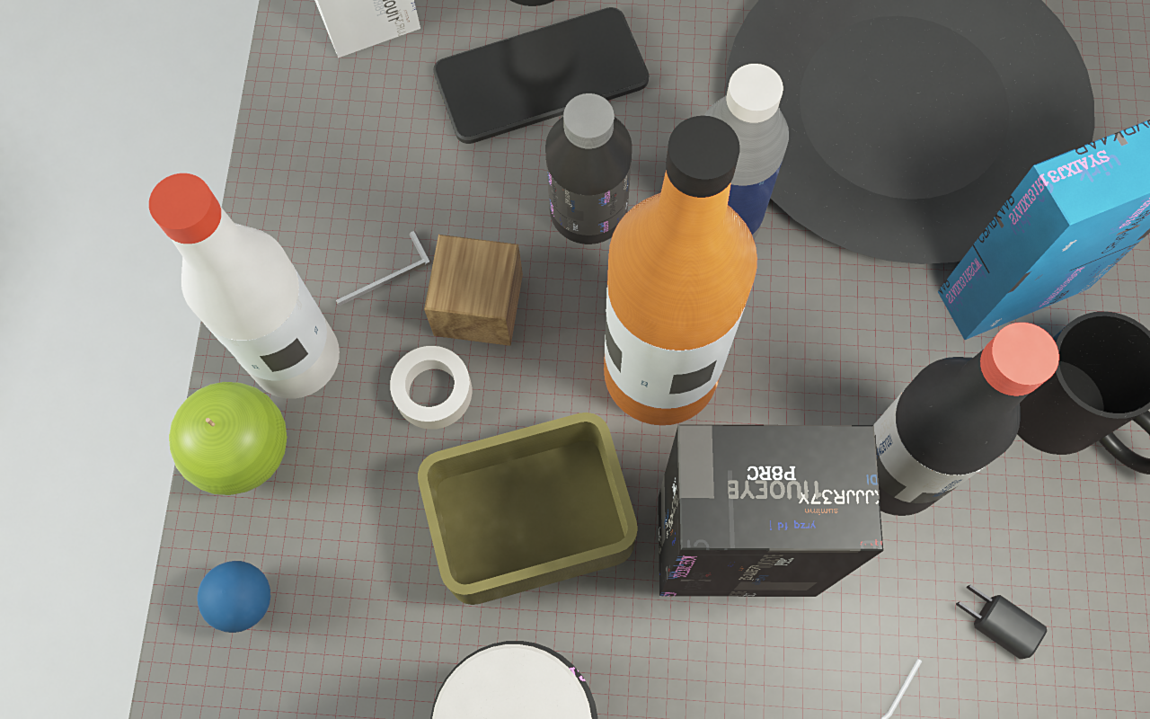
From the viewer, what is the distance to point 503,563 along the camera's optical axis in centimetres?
73.1

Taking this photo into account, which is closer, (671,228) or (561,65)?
(671,228)

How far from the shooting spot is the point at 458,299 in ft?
2.410

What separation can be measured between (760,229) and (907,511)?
8.48 inches

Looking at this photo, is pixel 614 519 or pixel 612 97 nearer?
pixel 614 519

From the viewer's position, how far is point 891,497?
2.320ft

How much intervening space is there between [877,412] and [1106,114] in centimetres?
28.4

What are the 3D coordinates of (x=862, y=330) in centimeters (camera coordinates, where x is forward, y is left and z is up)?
(78.1, -19.3, 2.0)

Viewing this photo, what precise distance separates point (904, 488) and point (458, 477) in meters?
0.275

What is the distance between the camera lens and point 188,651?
71.9cm

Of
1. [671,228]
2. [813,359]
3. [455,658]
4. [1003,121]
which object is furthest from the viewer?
[1003,121]

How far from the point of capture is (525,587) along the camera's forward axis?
0.713 m

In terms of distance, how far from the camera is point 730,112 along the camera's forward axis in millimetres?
666

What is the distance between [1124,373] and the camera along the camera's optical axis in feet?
2.381

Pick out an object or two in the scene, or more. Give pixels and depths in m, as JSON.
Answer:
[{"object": "cube", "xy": [473, 289], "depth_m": 0.737}]

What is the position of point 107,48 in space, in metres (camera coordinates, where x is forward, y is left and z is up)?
(1.771, 0.710, 0.473)

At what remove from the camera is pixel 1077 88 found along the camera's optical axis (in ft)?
2.688

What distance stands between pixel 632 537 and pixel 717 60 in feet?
1.201
